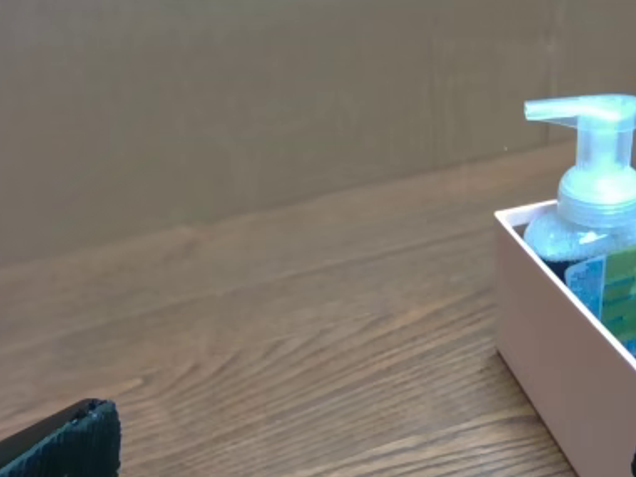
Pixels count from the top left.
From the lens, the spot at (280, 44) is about 558 millimeters away.
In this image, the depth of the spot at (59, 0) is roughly 515 millimeters.
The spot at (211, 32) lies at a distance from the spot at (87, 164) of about 187 millimeters.
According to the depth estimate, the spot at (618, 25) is 600 millimeters from the camera.
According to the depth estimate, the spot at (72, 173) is 587 millimeters from the camera.
